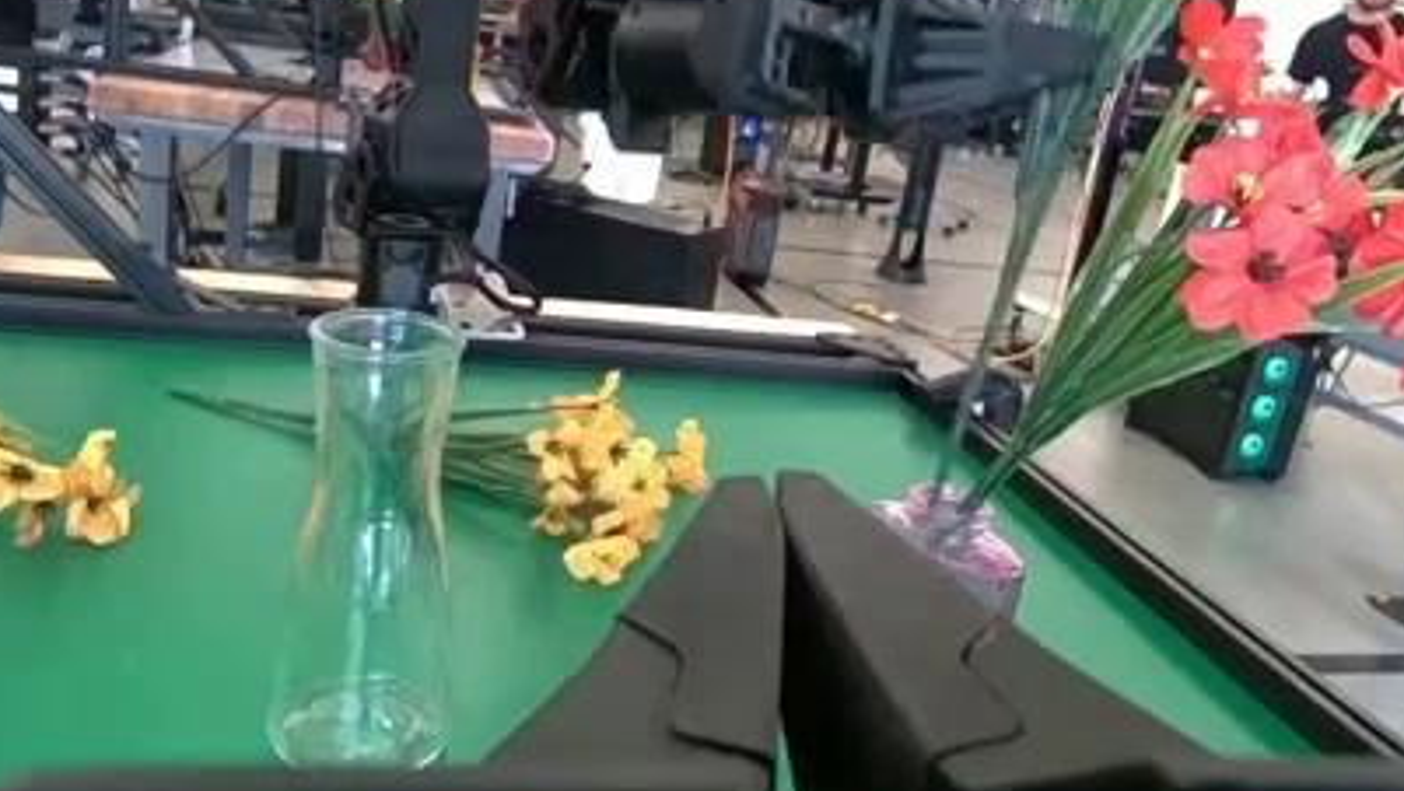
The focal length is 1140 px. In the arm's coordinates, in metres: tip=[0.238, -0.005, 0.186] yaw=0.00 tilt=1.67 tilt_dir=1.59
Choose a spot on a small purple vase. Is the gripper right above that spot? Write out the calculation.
Small purple vase: at (954, 533)
Where the gripper would land: below the picture
Error right in the picture: about 0.126 m
Error up in the picture: about 0.304 m
Picture right, in the arm's axes = (cos(yaw), sin(yaw)) = (cos(0.00), sin(0.00)) = (1.000, 0.000)
Picture up, in the arm's axes = (-sin(yaw), cos(yaw)) = (0.000, 1.000)
Move = error right * picture right + error up * picture up = 0.126 * (1.000, 0.000) + 0.304 * (0.000, 1.000) = (0.126, 0.304) m
Target = tip + move = (0.238, -0.005) + (0.126, 0.304) = (0.364, 0.299) m
Distance to move = sqrt(0.126^2 + 0.304^2) = 0.329 m
Lined up (within 0.02 m)? 0.329 >= 0.02, so no
